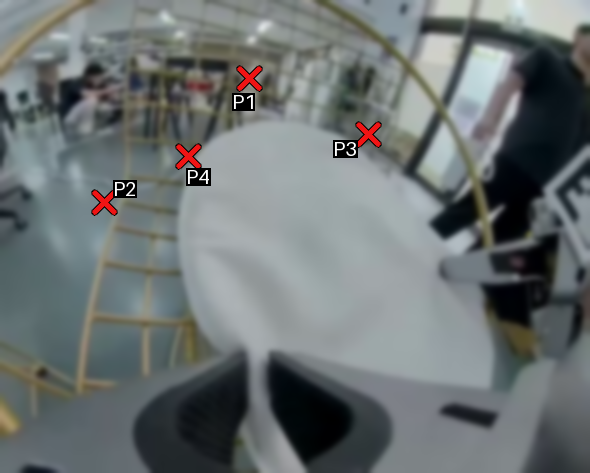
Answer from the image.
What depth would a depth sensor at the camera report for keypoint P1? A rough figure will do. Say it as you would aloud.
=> one hundred thirty-three centimetres
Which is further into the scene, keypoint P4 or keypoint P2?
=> keypoint P4
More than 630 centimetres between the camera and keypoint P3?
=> no
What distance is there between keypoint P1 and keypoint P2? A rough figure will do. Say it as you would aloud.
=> one hundred thirty-nine centimetres
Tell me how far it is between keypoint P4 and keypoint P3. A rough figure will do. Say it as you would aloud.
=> two hundred eighty-seven centimetres
